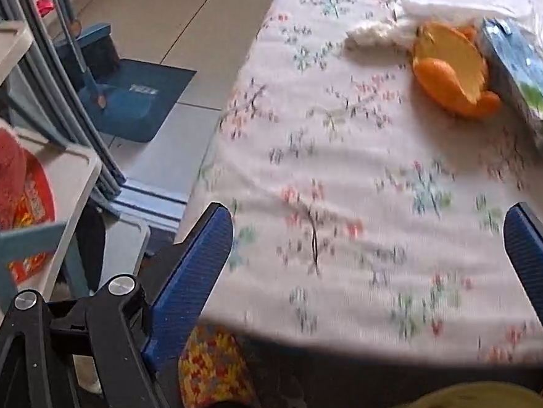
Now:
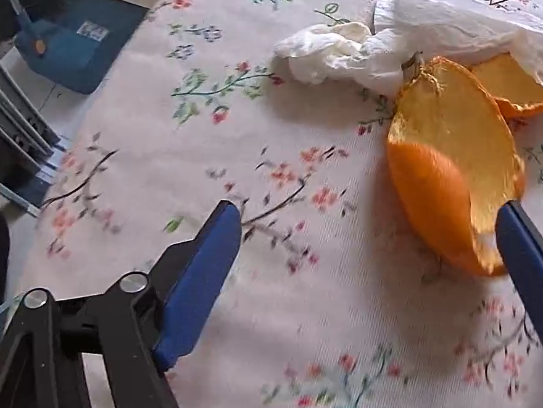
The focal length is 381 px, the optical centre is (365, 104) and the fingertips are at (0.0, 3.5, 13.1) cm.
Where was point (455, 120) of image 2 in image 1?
[446, 53]
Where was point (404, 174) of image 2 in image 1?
[426, 71]
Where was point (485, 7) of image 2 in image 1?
[458, 2]
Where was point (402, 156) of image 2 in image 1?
[421, 67]
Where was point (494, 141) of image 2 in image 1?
[470, 58]
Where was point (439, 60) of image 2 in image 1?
[431, 25]
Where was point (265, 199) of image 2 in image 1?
[358, 98]
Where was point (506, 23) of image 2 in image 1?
[471, 8]
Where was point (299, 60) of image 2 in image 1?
[361, 35]
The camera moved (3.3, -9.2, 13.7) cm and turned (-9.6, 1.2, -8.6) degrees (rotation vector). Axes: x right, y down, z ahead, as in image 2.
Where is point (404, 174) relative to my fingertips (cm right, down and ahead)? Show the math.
Match in image 1: (426, 71)
Lens distortion: small
Corrected for the turn = (426, 71) rotated by (9.6, -1.2, 8.6) degrees = (429, 15)
Disparity in y = 15 - 174 = -159 px
Pixels from centre = 15 - 104 = -89 px
Depth = (focal length · move down - pixels from centre · move ahead) / disparity = (381 · (-9.2) - (-89) · 13.7) / (-159) = (-3505.2 - (-1219.3)) / (-159) = -2285.9 / (-159) = 14.4 cm
Right of the camera = (x - centre x) · depth / focal length = (404 - 365) · 14.4 / 381 = 1.5 cm
Down from the camera = (y - centre y) · depth / focal length = (174 - 104) · 14.4 / 381 = 2.6 cm
Offset = (right, down, depth) - fingertips = (1.5, 2.6, 14.4) - (0.0, 3.5, 13.1) = (1.5, -0.9, 1.3) cm
If I closed now, would that point be between the fingertips? maybe
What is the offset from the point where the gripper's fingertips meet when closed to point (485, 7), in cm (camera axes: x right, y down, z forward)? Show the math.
Match in image 1: (458, 2)
Lens distortion: small
Corrected for the turn = (458, 2) rotated by (9.6, -1.2, 8.6) degrees = (475, -54)
Disparity in y = -54 - 7 = -61 px
Pixels from centre = -54 - 104 = -158 px
Depth = (focal length · move down - pixels from centre · move ahead) / disparity = (381 · (-9.2) - (-158) · 13.7) / (-61) = (-3505.2 - (-2164.6)) / (-61) = -1340.6 / (-61) = 22.0 cm
Right of the camera ≈ 7.4 cm
Down from the camera ≈ -5.9 cm
Offset = (right, down, depth) - fingertips = (7.4, -5.9, 22.0) - (0.0, 3.5, 13.1) = (7.4, -9.4, 8.9) cm
If I closed now, would that point be between the fingertips? no
